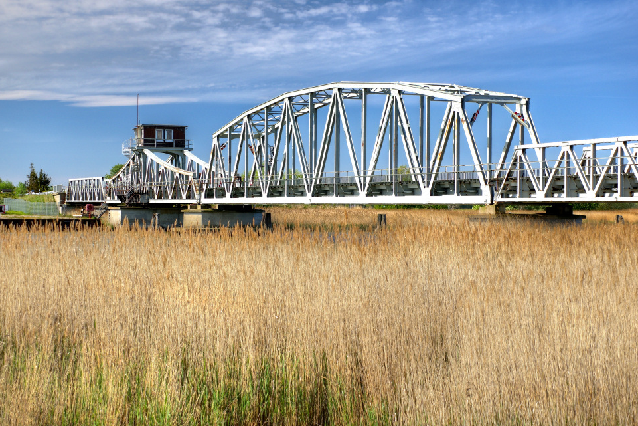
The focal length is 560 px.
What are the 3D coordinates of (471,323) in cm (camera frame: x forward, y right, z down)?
(547, 149, 109)

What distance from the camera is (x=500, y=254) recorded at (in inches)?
435

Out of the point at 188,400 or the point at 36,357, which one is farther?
the point at 36,357

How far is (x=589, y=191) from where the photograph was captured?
60.0 feet

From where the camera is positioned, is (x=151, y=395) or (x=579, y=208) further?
(x=579, y=208)

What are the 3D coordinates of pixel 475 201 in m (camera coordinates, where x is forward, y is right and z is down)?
(21.75, 6.13, -0.44)

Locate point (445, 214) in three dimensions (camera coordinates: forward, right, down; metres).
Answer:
(45.69, 10.42, 0.11)

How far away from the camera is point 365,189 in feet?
88.5

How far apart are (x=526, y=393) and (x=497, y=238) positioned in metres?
9.20

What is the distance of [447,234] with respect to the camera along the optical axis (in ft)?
44.4

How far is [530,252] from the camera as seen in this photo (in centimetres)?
1119

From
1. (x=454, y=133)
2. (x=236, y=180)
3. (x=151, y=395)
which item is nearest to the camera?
(x=151, y=395)

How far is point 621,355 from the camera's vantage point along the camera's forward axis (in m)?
4.58

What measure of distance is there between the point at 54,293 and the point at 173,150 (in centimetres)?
5543

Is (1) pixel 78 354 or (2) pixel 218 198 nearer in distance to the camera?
(1) pixel 78 354

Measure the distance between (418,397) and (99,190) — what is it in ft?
259

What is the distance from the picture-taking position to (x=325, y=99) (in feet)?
108

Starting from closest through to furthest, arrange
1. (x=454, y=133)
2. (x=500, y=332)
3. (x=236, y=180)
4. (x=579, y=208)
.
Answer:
1. (x=500, y=332)
2. (x=454, y=133)
3. (x=236, y=180)
4. (x=579, y=208)

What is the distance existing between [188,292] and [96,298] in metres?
1.13

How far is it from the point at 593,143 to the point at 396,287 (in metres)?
14.0

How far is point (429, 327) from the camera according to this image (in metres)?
5.68

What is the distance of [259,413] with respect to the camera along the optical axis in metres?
4.32

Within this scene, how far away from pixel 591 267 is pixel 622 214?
160 ft
